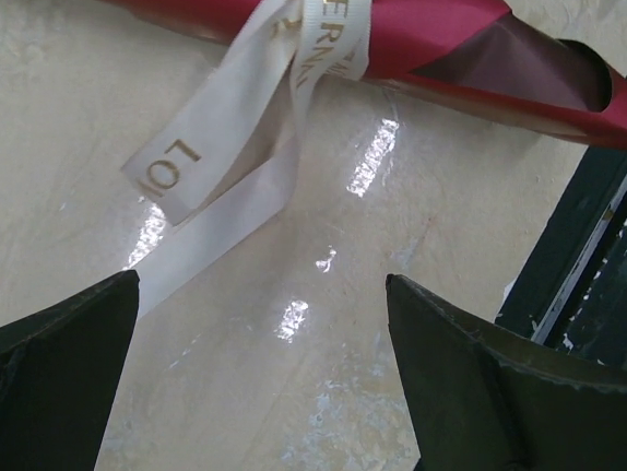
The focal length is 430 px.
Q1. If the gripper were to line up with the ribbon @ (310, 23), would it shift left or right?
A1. Right

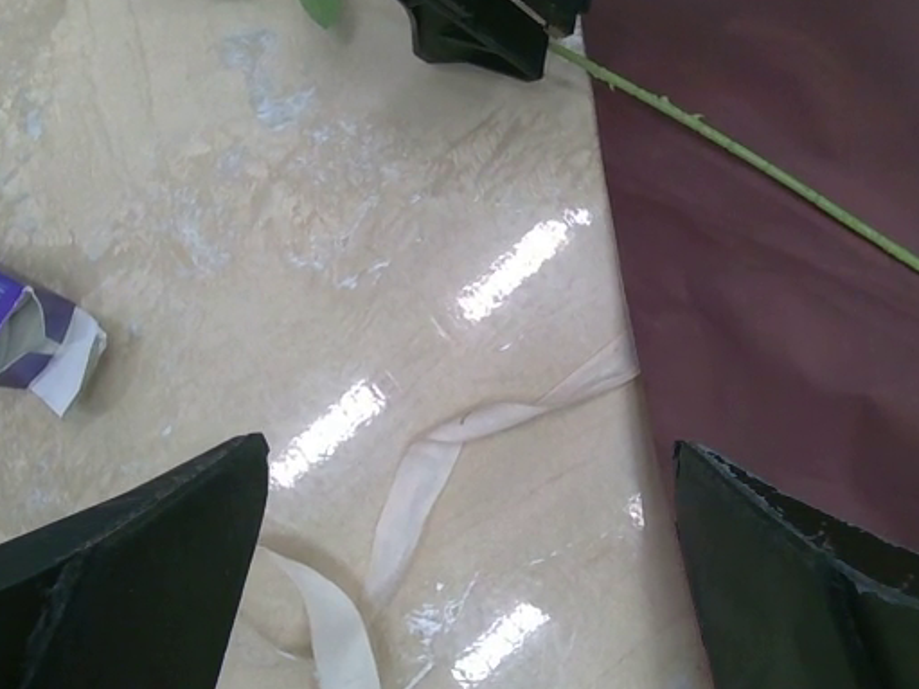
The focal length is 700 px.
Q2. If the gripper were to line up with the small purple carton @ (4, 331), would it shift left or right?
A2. Left

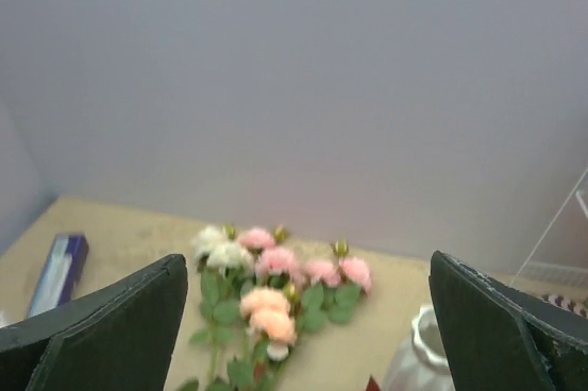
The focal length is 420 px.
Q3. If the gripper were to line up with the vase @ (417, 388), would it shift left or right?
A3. Right

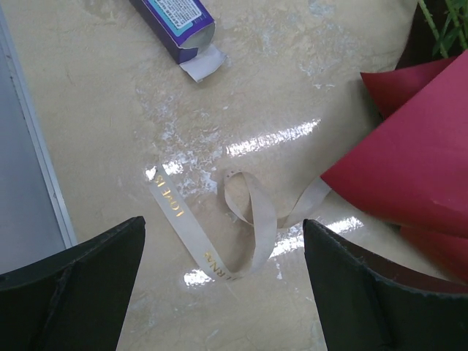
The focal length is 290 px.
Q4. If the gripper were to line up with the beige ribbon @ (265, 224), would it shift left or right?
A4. Right

